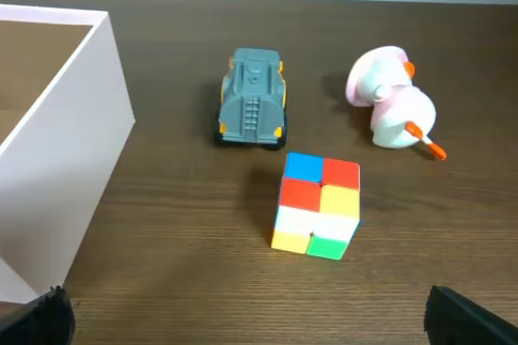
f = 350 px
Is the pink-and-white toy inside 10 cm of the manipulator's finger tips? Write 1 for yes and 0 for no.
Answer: 0
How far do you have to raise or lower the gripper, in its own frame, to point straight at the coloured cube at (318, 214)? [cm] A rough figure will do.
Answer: It's 3 cm down in the gripper's frame.
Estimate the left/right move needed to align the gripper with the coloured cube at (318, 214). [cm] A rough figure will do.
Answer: About 5 cm to the right, I think.
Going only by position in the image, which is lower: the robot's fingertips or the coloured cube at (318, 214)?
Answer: In the image, the robot's fingertips appear lower than the coloured cube at (318, 214).
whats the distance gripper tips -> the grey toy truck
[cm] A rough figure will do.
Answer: Something like 20 cm.
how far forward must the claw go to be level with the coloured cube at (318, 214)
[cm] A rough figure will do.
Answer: Approx. 11 cm.
